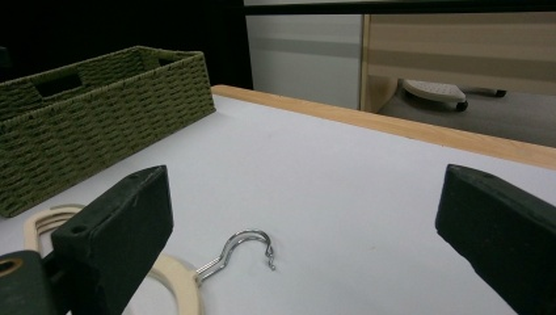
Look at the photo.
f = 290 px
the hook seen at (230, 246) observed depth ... 0.301 m.
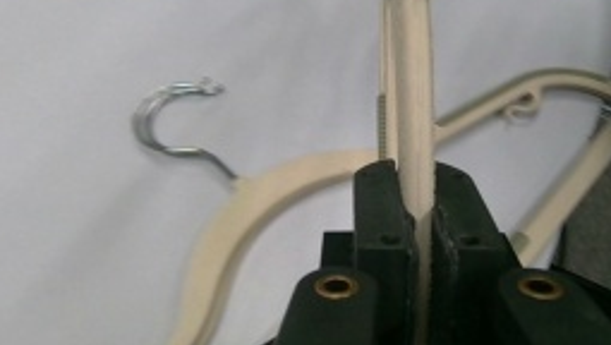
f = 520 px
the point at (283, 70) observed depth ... 0.318 m.
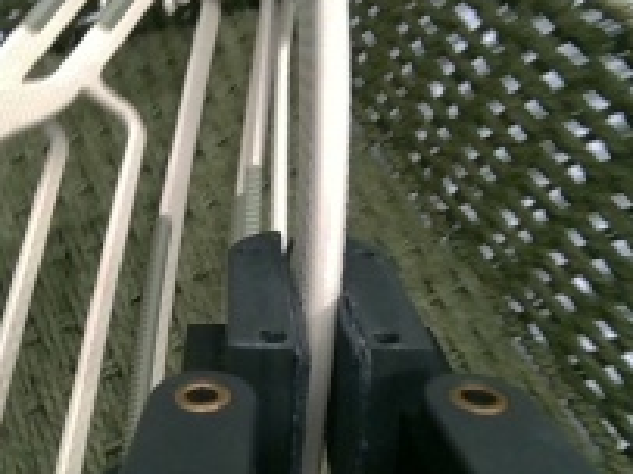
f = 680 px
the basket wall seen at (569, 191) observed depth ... 0.217 m.
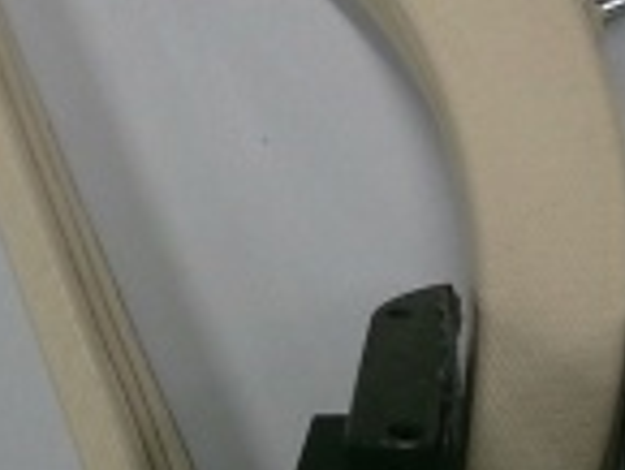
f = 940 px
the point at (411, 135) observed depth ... 0.122 m.
